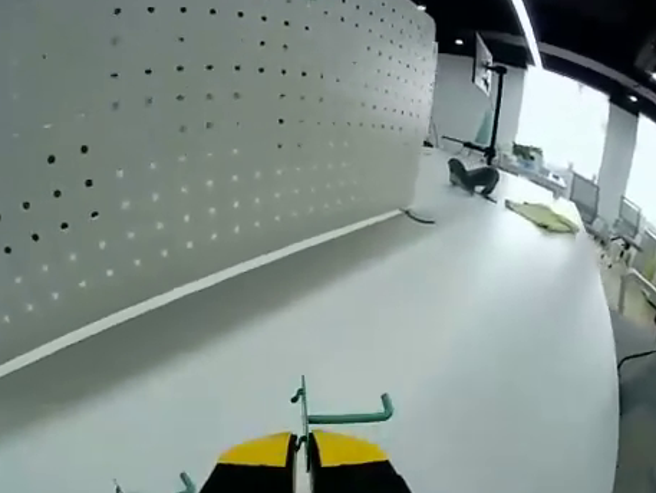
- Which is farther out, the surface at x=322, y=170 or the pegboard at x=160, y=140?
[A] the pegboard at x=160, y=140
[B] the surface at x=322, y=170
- B
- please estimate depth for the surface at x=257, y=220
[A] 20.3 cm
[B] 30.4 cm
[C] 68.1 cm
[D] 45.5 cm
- B
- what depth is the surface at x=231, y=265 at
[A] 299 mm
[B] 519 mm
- A
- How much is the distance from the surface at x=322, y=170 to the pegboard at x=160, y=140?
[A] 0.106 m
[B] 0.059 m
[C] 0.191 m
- C
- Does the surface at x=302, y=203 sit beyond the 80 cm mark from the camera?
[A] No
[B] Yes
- A
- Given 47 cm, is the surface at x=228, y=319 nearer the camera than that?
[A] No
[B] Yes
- B
